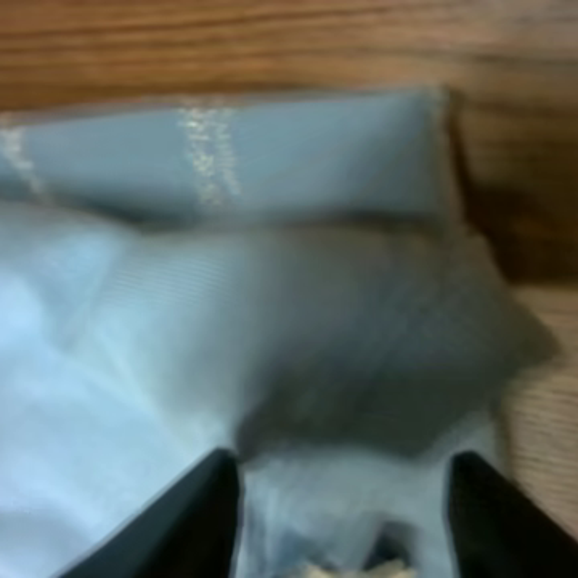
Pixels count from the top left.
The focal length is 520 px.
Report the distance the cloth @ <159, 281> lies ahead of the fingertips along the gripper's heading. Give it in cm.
Around 4.2 centimeters to go.
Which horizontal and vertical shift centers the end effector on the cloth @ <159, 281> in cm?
Slide 4.4 centimeters to the left and 2.0 centimeters up.
